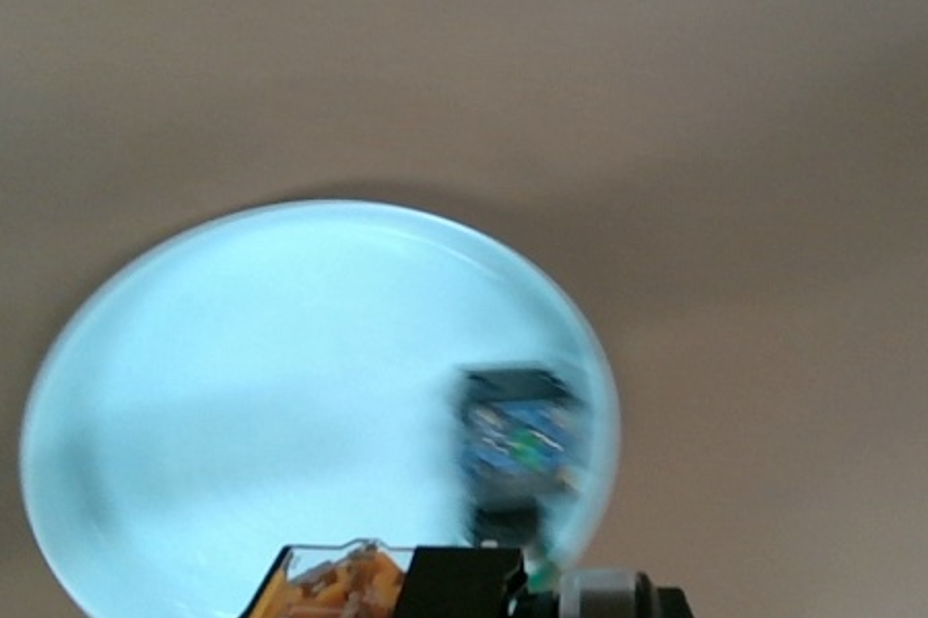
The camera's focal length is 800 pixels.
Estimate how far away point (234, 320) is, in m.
0.25
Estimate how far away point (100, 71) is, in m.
0.21
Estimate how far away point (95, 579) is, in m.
0.25
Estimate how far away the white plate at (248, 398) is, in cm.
24.3
